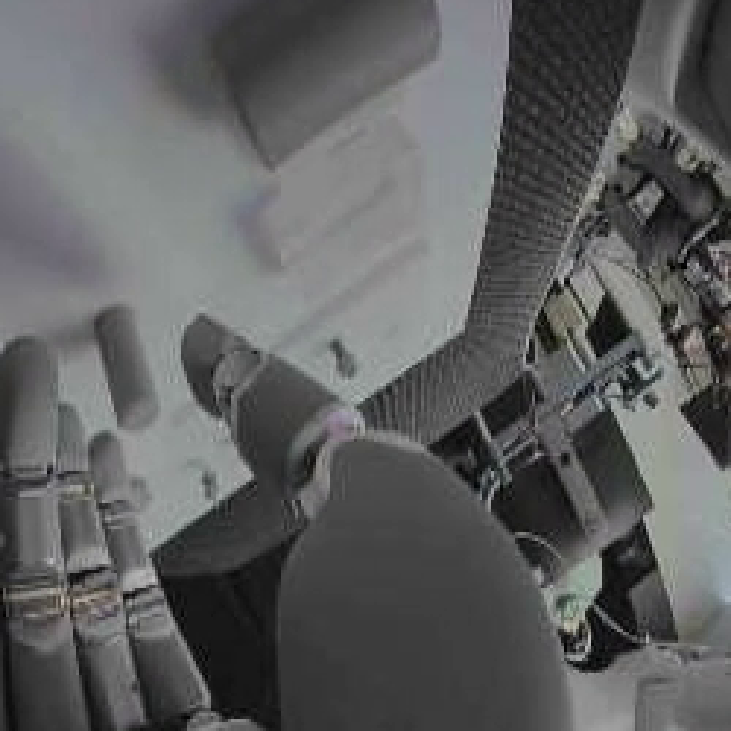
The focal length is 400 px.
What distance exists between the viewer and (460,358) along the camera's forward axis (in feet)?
1.506

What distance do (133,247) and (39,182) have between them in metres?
0.042

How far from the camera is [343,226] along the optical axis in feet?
0.626

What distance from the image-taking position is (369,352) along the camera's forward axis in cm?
30.5

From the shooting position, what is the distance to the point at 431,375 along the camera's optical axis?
0.446 meters

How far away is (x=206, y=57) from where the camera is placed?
0.103 metres

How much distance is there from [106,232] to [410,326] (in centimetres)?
23.0

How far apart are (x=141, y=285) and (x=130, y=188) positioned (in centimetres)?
3.8

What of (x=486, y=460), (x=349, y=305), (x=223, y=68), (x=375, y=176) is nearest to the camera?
(x=223, y=68)

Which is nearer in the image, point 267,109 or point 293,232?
point 267,109

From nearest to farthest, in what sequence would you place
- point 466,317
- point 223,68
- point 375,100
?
point 223,68, point 375,100, point 466,317

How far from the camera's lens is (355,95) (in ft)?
0.353

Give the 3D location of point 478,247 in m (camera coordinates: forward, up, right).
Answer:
(0.285, 0.068, 0.081)

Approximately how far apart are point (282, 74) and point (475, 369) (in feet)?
1.537

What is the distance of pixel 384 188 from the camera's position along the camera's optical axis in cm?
18.9

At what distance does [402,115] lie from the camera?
0.164 metres

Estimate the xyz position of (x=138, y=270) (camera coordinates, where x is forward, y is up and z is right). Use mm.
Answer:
(134, 34, -83)

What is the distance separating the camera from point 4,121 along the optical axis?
0.070 metres

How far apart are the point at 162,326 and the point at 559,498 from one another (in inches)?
52.78

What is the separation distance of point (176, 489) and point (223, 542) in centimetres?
26.2

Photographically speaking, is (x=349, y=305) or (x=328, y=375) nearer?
(x=349, y=305)

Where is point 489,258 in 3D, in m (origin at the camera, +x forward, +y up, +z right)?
(0.318, 0.069, 0.100)
